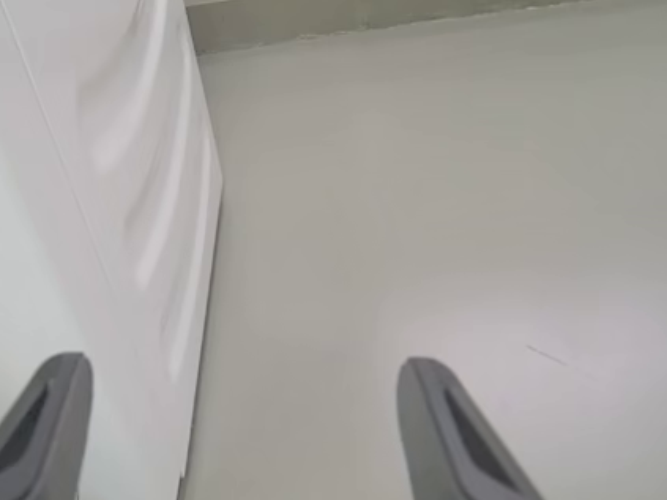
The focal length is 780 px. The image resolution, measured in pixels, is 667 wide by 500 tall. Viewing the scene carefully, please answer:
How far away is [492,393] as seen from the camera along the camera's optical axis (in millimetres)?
601

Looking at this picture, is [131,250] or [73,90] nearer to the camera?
[73,90]

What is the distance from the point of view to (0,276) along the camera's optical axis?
35.5 centimetres

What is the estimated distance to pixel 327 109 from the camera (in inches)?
37.34

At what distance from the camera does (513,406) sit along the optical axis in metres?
0.591

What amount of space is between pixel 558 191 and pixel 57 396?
0.734 m

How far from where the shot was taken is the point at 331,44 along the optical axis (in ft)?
3.555

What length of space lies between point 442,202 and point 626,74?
0.979 ft

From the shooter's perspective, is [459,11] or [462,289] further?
[459,11]

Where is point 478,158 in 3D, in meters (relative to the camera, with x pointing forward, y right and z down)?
(0.836, 0.147, -0.094)

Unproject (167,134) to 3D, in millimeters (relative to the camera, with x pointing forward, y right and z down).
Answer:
(590, -127, -88)

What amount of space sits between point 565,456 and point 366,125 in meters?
0.467

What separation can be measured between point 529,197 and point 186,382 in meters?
0.379

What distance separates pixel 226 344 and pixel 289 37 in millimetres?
572

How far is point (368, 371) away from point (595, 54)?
543 mm

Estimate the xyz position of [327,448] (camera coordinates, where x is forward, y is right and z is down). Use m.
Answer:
(0.576, -0.005, 0.146)

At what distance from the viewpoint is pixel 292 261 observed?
74.4 centimetres

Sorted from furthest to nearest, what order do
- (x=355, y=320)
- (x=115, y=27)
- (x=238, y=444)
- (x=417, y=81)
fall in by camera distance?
1. (x=417, y=81)
2. (x=355, y=320)
3. (x=238, y=444)
4. (x=115, y=27)

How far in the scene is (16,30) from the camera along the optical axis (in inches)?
12.94

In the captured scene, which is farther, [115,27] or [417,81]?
[417,81]

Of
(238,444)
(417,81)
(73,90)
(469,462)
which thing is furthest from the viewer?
(417,81)

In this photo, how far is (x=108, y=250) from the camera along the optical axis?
0.432 m

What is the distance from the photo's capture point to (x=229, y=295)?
0.714m
